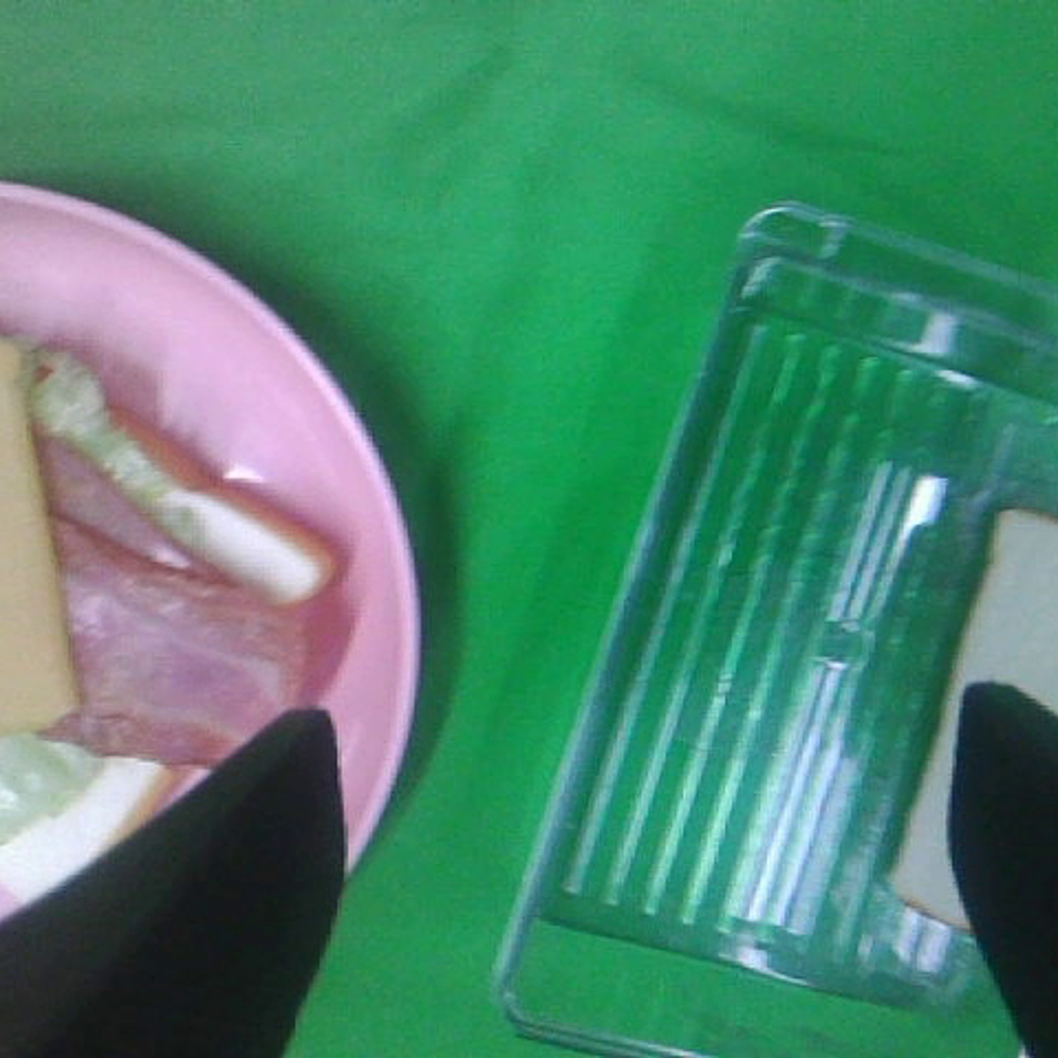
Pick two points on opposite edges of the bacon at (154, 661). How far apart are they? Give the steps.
Real size ≈ 4.4 cm
Edges: (118, 754), (190, 571)
Size in pixels = √((190 − 118)² + (754 − 571)²) = 197 px
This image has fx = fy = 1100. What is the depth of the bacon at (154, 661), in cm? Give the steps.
Depth = focal length × real size / size in pixels = 1100 × 4.4 / 197 = 24.6 cm
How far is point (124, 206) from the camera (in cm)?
28.3
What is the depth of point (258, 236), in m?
0.287
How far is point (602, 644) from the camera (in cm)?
30.2
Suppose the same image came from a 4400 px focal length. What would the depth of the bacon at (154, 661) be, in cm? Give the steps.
Depth = focal length × real size / size in pixels = 4400 × 4.4 / 197 = 98.3 cm
